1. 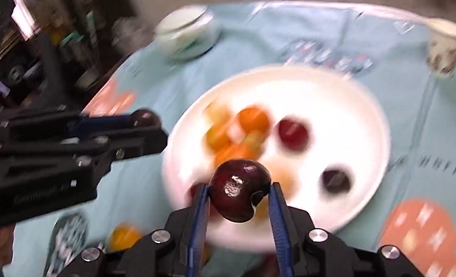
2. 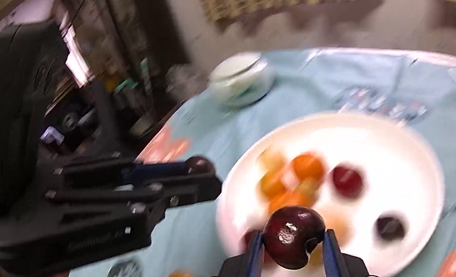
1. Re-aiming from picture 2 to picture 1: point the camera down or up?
down
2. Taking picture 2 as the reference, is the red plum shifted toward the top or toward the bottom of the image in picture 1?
toward the top
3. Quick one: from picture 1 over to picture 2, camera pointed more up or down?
up
